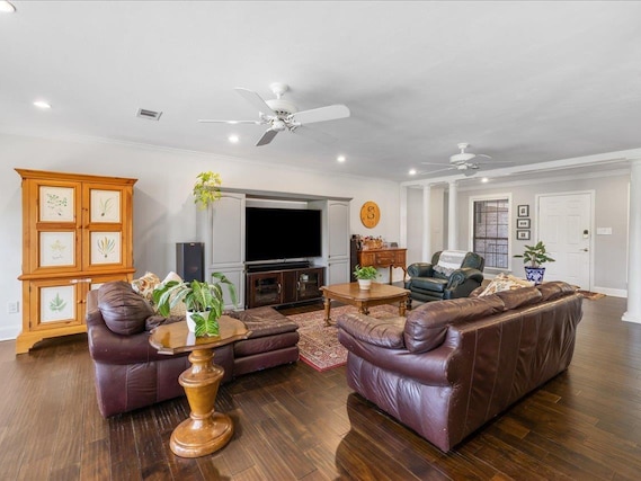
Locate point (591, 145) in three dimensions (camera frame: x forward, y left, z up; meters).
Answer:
(4.51, -3.90, 1.36)

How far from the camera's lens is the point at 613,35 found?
197cm

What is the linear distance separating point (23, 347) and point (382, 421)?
3.88 metres

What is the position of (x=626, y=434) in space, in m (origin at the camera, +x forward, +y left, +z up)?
(2.12, -2.07, -1.31)

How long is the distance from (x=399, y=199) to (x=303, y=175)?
2.92 m

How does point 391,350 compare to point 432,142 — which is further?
point 432,142

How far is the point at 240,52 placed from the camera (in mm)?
2199

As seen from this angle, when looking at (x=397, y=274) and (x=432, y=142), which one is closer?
(x=432, y=142)

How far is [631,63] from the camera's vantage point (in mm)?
2299

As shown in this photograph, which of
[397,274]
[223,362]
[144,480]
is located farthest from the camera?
[397,274]

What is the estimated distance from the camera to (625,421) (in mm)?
2253

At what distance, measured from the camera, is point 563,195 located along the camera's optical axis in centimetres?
694

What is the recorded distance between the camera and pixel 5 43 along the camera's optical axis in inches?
83.5

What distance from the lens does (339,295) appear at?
405cm

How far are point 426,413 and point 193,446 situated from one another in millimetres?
1438

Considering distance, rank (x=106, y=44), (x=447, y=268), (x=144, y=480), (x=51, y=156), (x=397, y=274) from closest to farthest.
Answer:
(x=144, y=480) → (x=106, y=44) → (x=51, y=156) → (x=447, y=268) → (x=397, y=274)

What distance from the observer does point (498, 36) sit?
6.52 ft

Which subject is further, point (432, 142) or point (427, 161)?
point (427, 161)

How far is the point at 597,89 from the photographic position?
8.89 ft

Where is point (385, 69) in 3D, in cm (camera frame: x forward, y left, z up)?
(240, -50, 130)

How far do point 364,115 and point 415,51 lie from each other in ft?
4.09

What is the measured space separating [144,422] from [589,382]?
3713 mm

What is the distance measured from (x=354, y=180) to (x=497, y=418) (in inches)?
218
